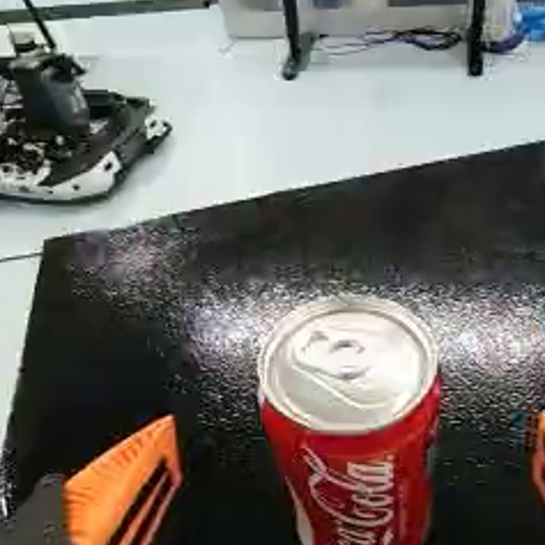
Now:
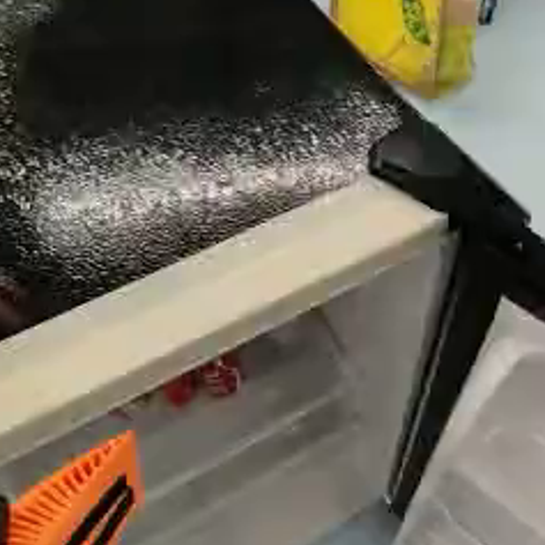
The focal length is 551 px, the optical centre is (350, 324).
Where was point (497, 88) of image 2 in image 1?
out of view
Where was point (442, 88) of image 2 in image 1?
out of view
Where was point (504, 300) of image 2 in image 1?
out of view
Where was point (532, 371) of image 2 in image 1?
out of view
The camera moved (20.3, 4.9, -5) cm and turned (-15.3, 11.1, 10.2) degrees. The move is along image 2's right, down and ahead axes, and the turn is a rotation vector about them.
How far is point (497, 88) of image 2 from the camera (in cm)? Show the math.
Match in image 1: out of view, so can't triangulate
Depth by eye ≈ 159.3 cm
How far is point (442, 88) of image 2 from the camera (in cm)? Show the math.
Match in image 1: out of view, so can't triangulate
Depth by eye ≈ 157.2 cm
